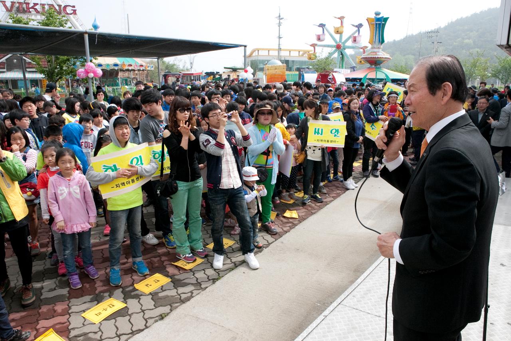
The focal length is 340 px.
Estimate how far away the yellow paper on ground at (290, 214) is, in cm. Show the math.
Endpoints: (282, 215), (298, 216)
True span ≈ 27.0 cm
Span in pixels = √((298 - 282)² + (216 - 215)²) = 16 px
Depth = focal length × true span / span in pixels = 340 × 27.0 / 16 = 573.8 cm
